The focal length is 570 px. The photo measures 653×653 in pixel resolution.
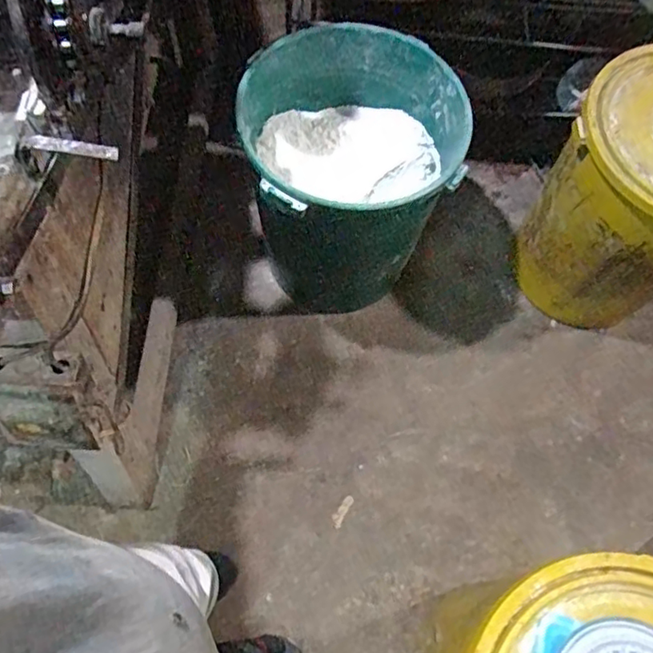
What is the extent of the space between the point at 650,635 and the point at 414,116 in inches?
41.67

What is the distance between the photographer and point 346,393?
1448 millimetres

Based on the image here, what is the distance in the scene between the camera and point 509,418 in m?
1.442

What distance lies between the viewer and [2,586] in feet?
0.784

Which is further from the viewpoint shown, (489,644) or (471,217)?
(471,217)

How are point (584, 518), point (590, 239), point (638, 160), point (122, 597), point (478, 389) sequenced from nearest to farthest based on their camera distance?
point (122, 597), point (638, 160), point (590, 239), point (584, 518), point (478, 389)

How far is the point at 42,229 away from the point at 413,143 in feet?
2.665

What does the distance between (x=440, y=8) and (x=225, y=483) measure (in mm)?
1216

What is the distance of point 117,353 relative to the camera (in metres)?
1.005

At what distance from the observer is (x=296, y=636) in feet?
4.036

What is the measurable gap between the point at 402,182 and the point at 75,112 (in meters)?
0.707

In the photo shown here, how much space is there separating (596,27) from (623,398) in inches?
36.11

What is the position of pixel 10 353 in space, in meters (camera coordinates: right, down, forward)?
(-0.419, 0.036, 0.756)

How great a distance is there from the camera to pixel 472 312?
156.0 centimetres

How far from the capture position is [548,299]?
148.2 cm

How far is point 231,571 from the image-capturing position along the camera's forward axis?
126.4 centimetres

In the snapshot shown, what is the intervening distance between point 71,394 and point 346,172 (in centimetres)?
80.7

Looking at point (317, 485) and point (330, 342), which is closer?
point (317, 485)

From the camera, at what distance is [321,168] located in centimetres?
132.2

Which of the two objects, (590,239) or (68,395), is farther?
(590,239)

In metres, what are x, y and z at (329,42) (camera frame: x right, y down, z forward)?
(0.006, -0.587, 1.175)

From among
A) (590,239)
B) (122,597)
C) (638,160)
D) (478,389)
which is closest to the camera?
(122,597)

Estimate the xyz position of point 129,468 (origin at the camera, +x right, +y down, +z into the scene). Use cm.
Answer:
(-40.4, 29.1, 116.7)
